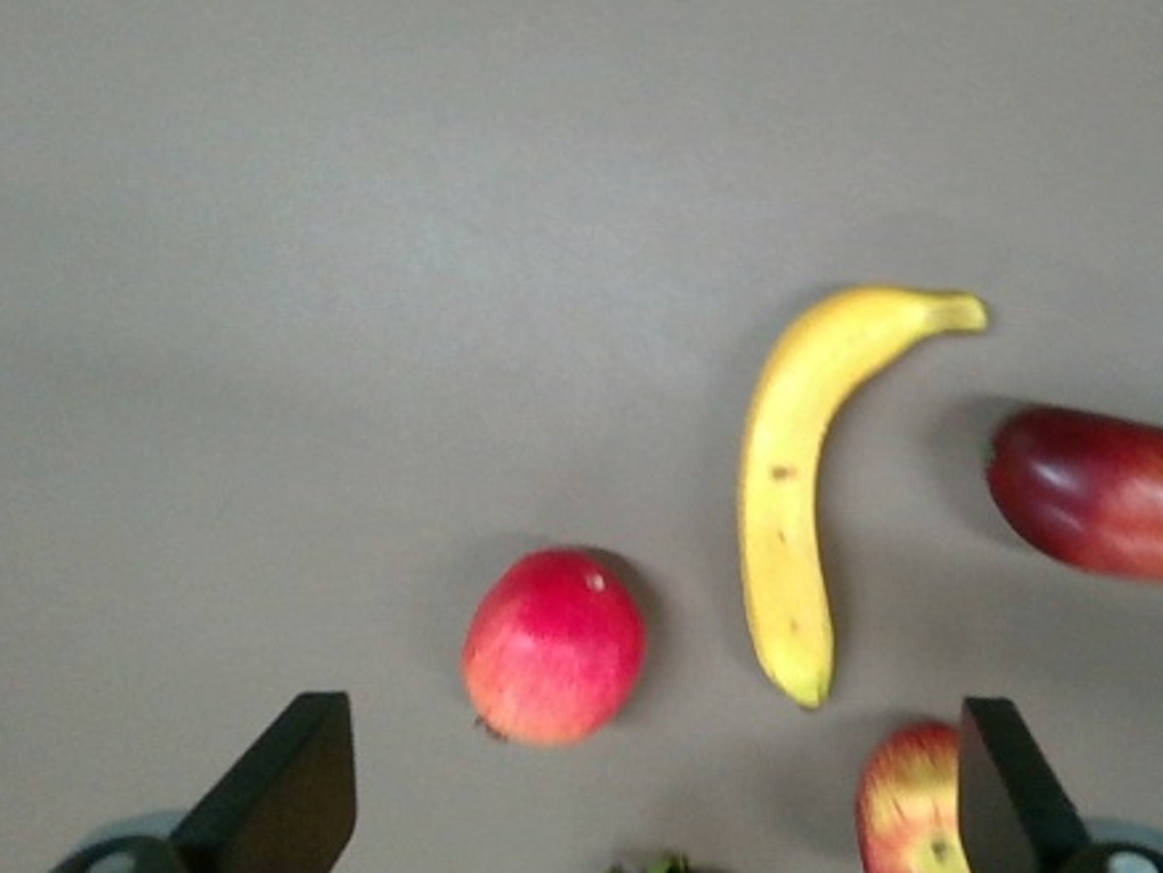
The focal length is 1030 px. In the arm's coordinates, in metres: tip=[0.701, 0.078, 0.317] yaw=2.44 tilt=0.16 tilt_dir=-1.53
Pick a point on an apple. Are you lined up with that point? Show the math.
Apple: pixel (914, 866)
Spot straight below the gripper: (765, 525)
Gap right in the image ≈ 0.058 m
Gap up in the image ≈ -0.130 m
Image right, in the arm's axes = (cos(yaw), sin(yaw)) = (cos(2.44), sin(2.44)) = (-0.764, 0.645)
Image up, in the arm's axes = (-sin(yaw), cos(yaw)) = (-0.645, -0.764)
Move = gap right × image right + gap up × image up = 0.058 × (-0.764, 0.645) + (-0.130) × (-0.645, -0.764) = (0.040, 0.137) m
Goal = tip + move = (0.701, 0.078) + (0.040, 0.137) = (0.741, 0.215) m
Length of the move = √(0.040² + 0.137²) = 0.143 m
Lined up (within 0.02 m)? 0.143 ≥ 0.02, so no
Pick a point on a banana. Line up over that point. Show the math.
Banana: pixel (866, 325)
Spot straight below the gripper: (765, 525)
Gap right in the image ≈ 0.045 m
Gap up in the image ≈ 0.084 m
Image right, in the arm's axes = (cos(yaw), sin(yaw)) = (cos(2.44), sin(2.44)) = (-0.764, 0.645)
Image up, in the arm's axes = (-sin(yaw), cos(yaw)) = (-0.645, -0.764)
Move = gap right × image right + gap up × image up = 0.045 × (-0.764, 0.645) + 0.084 × (-0.645, -0.764) = (-0.089, -0.035) m
Goal = tip + move = (0.701, 0.078) + (-0.089, -0.035) = (0.612, 0.043) m
Length of the move = √((-0.089)² + (-0.035)²) = 0.096 m
Lined up before the move (within 0.02 m)? 0.096 ≥ 0.02, so no
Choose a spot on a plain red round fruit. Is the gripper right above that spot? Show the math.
Plain red round fruit: pixel (556, 648)
Spot straight below the gripper: (765, 525)
Gap right in the image ≈ -0.084 m
Gap up in the image ≈ -0.046 m
Image right, in the arm's axes = (cos(yaw), sin(yaw)) = (cos(2.44), sin(2.44)) = (-0.764, 0.645)
Image up, in the arm's axes = (-sin(yaw), cos(yaw)) = (-0.645, -0.764)
Move = gap right × image right + gap up × image up = -0.084 × (-0.764, 0.645) + (-0.046) × (-0.645, -0.764) = (0.094, -0.019) m
Goal = tip + move = (0.701, 0.078) + (0.094, -0.019) = (0.795, 0.059) m
Length of the move = √(0.094² + (-0.019)²) = 0.096 m
Lined up (within 0.02 m)? 0.096 ≥ 0.02, so no
